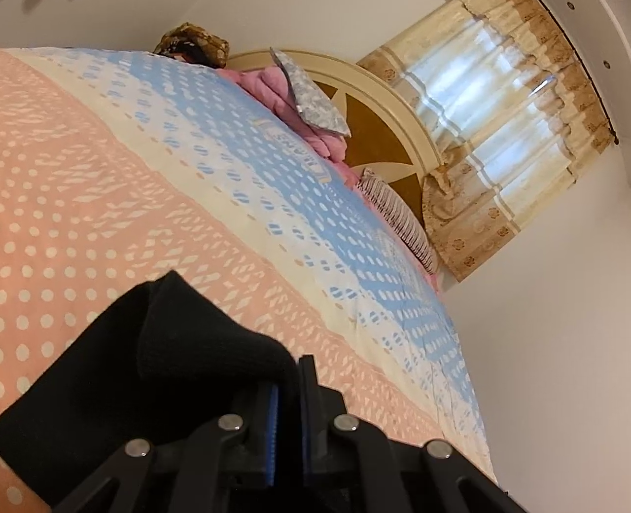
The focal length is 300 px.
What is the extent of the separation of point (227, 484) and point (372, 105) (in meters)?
1.775

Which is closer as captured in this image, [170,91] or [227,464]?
[227,464]

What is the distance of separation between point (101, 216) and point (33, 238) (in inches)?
2.88

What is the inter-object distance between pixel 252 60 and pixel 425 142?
1.081 meters

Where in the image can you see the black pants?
(140, 375)

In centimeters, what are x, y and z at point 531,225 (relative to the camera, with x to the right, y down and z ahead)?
(149.5, -25.6, 169.9)

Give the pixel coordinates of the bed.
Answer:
(27, 187)

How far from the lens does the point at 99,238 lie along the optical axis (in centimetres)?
20.2

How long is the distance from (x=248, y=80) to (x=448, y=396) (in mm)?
1336

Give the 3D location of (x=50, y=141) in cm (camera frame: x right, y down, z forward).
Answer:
(-26.4, -12.9, 20.3)

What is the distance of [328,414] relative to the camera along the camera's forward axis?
7.9 centimetres

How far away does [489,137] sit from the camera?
155.3 centimetres

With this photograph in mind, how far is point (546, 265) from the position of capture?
1.751 metres

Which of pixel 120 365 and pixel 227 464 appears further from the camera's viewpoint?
pixel 120 365

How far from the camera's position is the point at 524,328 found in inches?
65.61

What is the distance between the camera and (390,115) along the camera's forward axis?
1.557 m

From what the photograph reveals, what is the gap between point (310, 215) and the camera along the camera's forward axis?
61.4cm

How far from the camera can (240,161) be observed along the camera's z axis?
533mm

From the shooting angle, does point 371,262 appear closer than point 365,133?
Yes
